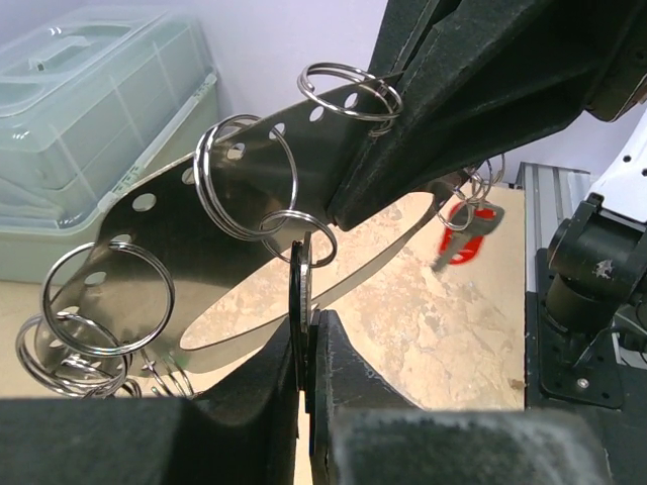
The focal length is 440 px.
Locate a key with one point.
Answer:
(301, 288)

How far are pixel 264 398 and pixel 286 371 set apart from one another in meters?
0.017

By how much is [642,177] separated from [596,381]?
192 mm

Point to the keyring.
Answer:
[171,295]

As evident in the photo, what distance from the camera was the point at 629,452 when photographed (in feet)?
1.150

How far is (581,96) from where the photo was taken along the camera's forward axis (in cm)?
11.9

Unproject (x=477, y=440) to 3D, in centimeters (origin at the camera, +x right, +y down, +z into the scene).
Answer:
(1.1, 1.5, 3.1)

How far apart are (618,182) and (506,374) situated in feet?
0.666

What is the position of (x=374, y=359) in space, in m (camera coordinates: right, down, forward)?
(0.052, 0.119, 0.441)

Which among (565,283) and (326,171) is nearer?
(326,171)

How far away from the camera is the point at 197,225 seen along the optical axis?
9.9 cm

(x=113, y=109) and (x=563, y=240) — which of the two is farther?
(x=113, y=109)

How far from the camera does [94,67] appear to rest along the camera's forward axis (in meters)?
0.500

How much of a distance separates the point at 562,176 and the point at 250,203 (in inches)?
26.35

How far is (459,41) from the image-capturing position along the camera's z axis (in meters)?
0.089

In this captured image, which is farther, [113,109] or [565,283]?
[113,109]

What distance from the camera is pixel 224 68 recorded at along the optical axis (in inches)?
28.79

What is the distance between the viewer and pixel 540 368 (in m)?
0.408

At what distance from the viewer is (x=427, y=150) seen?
11.5 cm
